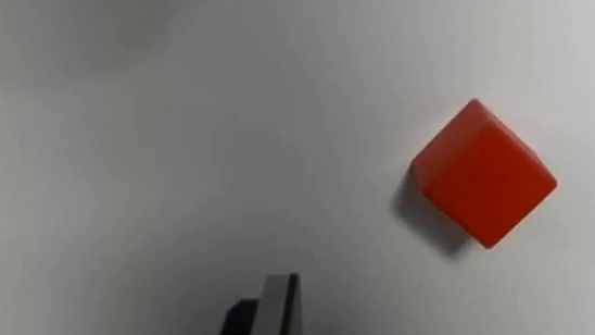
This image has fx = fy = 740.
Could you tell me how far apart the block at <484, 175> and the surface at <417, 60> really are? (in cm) ~7.4 cm
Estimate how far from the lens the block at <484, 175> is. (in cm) ~36.0 cm
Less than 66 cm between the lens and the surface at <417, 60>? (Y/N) Y
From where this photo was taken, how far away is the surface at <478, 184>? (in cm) ~36.2 cm
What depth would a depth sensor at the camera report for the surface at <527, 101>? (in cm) ~39.5 cm
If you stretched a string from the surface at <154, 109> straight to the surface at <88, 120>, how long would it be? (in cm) ~3.7 cm
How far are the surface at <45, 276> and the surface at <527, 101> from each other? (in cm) ~29.2 cm
